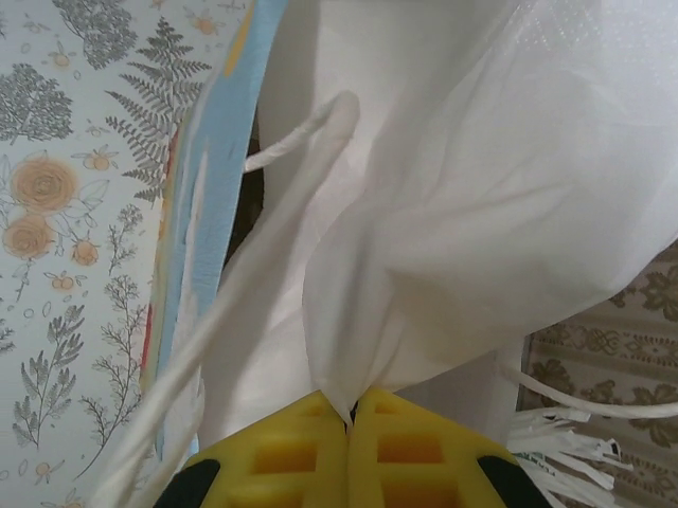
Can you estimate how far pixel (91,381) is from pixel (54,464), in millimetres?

64

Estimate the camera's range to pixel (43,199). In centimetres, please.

31.1

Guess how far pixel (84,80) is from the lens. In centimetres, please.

32.4

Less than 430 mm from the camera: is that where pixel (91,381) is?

Yes

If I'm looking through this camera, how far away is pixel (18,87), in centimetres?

30.4

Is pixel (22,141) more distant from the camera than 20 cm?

Yes

